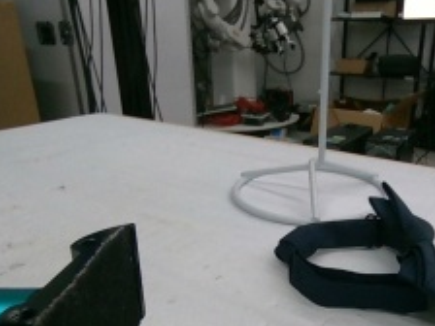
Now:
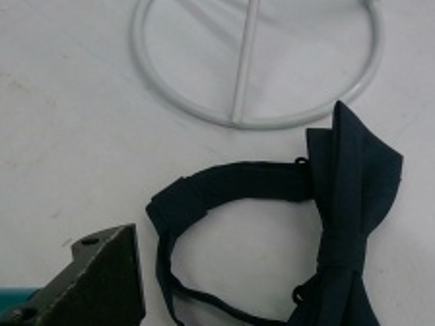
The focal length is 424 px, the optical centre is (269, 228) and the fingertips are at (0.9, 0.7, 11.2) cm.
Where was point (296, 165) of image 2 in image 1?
[367, 219]
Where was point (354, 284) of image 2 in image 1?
[434, 250]
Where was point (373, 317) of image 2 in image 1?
out of view
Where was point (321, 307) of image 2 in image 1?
[423, 257]
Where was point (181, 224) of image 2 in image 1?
[305, 250]
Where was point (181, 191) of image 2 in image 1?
[301, 231]
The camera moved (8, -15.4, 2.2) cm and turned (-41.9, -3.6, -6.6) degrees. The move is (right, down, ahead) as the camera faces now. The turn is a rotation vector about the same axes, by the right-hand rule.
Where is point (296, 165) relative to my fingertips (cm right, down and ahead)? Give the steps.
Match in image 1: (367, 219)
Lens distortion: small
With the camera's turn undone = (367, 219) rotated by (41.9, 3.6, 6.6) degrees = (461, -152)
Disparity in y = -152 - 165 = -317 px
Pixels from centre = -152 - 228 = -380 px
Depth = (focal length × move down - pixels from centre × move ahead) / disparity = (424 × (-15.4) - (-380) × 2.2) / (-317) = (-6529.6 - (-836)) / (-317) = -5693.6 / (-317) = 18.0 cm
Right of the camera = (x - centre x) × depth / focal length = (296 - 269) × 18.0 / 424 = 1.1 cm
Down from the camera = (y - centre y) × depth / focal length = (165 - 228) × 18.0 / 424 = -2.7 cm
Offset = (right, down, depth) - fingertips = (1.1, -2.7, 18.0) - (0.9, 0.7, 11.2) = (0.2, -3.4, 6.8) cm
Between the fingers? no
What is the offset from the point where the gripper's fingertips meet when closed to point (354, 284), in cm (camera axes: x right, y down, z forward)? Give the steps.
Match in image 1: (434, 250)
Lens distortion: small
With the camera's turn undone = (434, 250) rotated by (41.9, 3.6, 6.6) degrees = (532, -88)
Disparity in y = -88 - 284 = -372 px
Pixels from centre = -88 - 228 = -316 px
Depth = (focal length × move down - pixels from centre × move ahead) / disparity = (424 × (-15.4) - (-316) × 2.2) / (-372) = (-6529.6 - (-695.2)) / (-372) = -5834.4 / (-372) = 15.7 cm
Right of the camera = (x - centre x) × depth / focal length = (354 - 269) × 15.7 / 424 = 3.1 cm
Down from the camera = (y - centre y) × depth / focal length = (284 - 228) × 15.7 / 424 = 2.1 cm
Offset = (right, down, depth) - fingertips = (3.1, 2.1, 15.7) - (0.9, 0.7, 11.2) = (2.2, 1.4, 4.5) cm
Between the fingers? no
